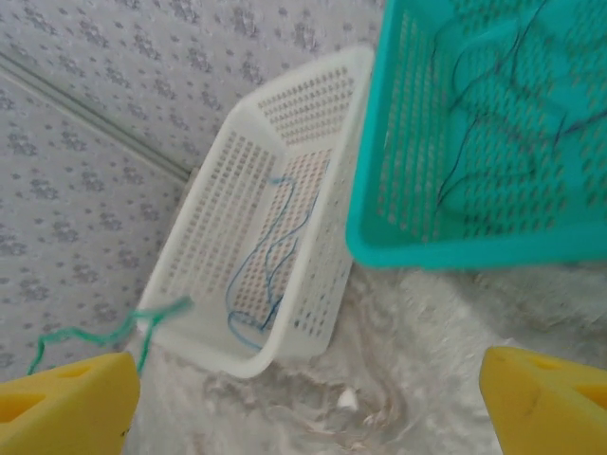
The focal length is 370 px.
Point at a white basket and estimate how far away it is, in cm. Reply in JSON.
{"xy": [298, 125], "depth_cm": 52.1}
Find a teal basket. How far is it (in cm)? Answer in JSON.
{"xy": [481, 170], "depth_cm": 33.8}
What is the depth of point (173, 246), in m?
0.476
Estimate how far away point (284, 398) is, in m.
0.376
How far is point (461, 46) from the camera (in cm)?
42.0
